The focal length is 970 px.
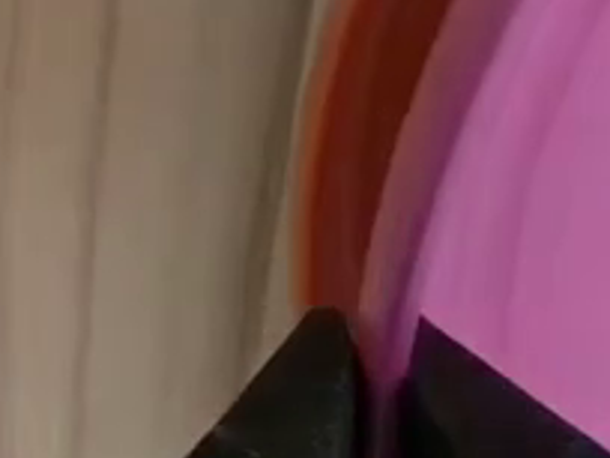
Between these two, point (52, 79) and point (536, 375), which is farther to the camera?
point (52, 79)

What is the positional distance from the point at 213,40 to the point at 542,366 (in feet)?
0.31

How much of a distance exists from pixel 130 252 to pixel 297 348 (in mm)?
117

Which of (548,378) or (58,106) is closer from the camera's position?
(548,378)

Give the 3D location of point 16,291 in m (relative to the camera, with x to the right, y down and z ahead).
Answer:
(-0.058, 0.013, 0.197)

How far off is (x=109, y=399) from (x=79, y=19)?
0.09 metres

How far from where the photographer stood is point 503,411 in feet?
0.27

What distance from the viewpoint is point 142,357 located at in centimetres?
21.6

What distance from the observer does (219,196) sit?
0.21 m

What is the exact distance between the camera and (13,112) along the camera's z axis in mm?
183

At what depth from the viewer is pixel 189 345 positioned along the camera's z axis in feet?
0.73

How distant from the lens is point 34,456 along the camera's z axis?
213 millimetres

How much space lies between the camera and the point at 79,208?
19.6 cm

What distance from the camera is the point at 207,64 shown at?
0.648ft

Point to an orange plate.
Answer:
(360,55)

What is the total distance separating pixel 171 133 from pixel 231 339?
0.176 feet

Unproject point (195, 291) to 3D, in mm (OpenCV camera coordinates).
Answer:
(-24, 14, 217)
